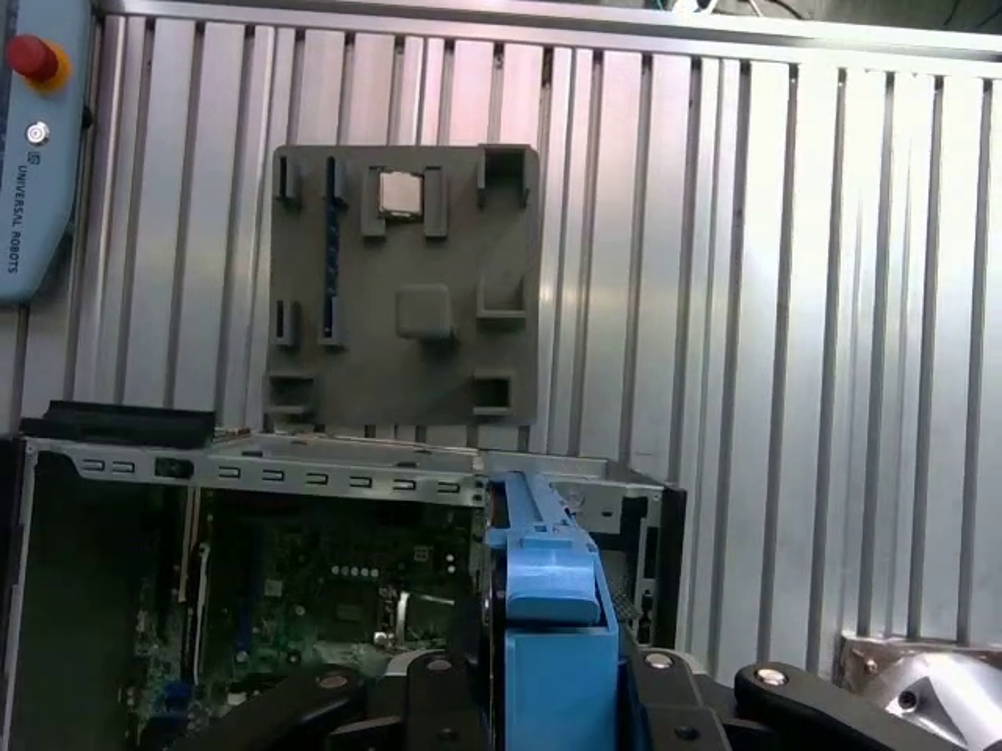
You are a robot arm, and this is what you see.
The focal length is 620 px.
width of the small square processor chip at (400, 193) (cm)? 3.2
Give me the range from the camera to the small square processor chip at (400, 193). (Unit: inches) 18.6
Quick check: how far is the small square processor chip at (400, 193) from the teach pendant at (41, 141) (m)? 0.264
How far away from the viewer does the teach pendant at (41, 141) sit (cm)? 45.2
